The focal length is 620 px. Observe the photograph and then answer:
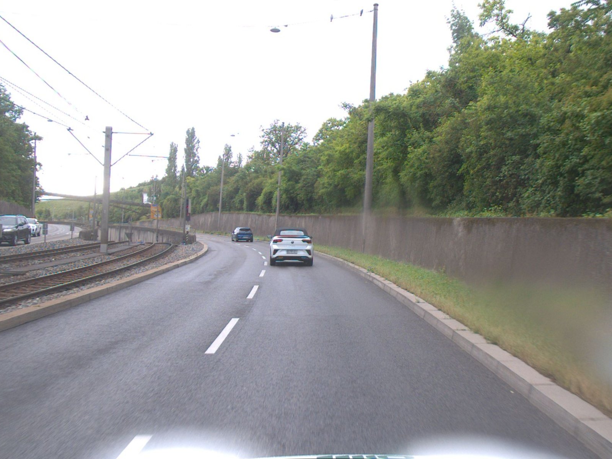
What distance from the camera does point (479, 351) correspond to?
7.39 m

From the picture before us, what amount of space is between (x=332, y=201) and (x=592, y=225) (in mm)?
42097

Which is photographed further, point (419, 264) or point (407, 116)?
point (407, 116)

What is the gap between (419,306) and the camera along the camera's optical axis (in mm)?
11307

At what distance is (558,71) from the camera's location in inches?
525

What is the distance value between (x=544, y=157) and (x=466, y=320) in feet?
15.9

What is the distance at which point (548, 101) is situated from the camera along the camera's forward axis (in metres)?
13.4

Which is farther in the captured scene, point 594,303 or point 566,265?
point 566,265

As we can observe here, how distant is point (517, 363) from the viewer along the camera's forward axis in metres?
6.30

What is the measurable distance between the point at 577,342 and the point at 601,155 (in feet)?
16.5

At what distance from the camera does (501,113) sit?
14.2 m

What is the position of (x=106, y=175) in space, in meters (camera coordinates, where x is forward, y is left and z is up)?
(33.34, 10.56, 2.72)

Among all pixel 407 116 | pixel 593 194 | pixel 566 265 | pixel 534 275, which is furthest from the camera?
pixel 407 116

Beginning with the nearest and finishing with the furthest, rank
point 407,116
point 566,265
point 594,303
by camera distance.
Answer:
point 594,303 < point 566,265 < point 407,116

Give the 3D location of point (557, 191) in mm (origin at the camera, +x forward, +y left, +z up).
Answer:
(12223, -5073, 730)

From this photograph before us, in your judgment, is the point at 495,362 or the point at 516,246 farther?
the point at 516,246

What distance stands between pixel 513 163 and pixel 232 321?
763 centimetres

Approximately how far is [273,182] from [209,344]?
65.6m

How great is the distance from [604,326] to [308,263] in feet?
58.8

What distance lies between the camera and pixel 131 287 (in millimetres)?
15561

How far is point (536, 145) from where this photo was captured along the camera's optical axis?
13862 mm

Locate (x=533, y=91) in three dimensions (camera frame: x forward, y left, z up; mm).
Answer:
(13765, -5159, 2990)

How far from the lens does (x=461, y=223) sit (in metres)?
14.6
